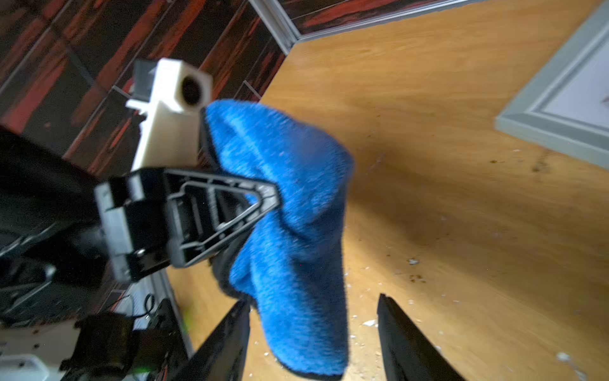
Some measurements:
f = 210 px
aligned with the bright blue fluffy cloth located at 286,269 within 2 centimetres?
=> Yes
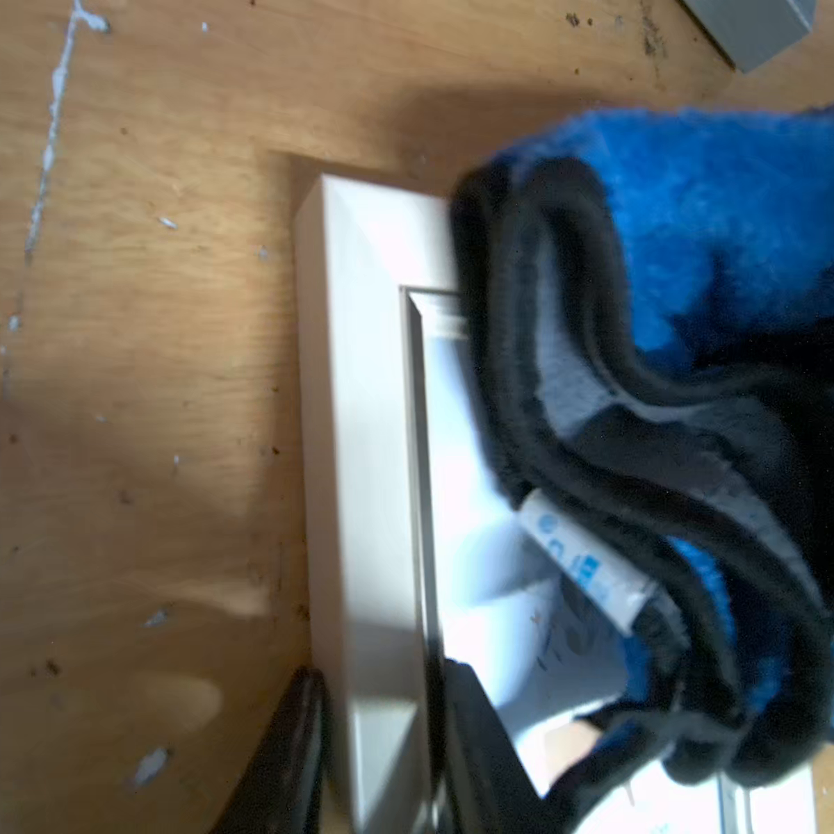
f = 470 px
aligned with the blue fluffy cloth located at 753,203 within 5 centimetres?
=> No
